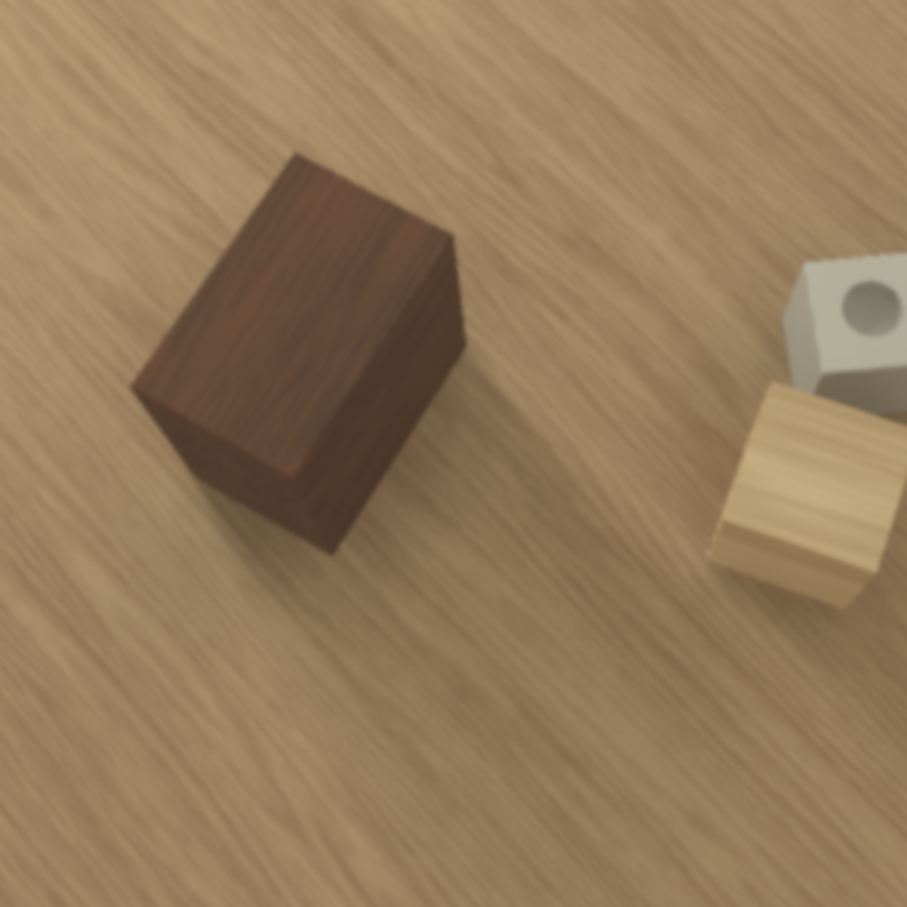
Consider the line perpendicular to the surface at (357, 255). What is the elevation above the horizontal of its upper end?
90°.
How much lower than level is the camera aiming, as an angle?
71°.
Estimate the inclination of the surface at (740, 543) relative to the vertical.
0°.
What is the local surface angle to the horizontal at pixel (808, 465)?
0°.
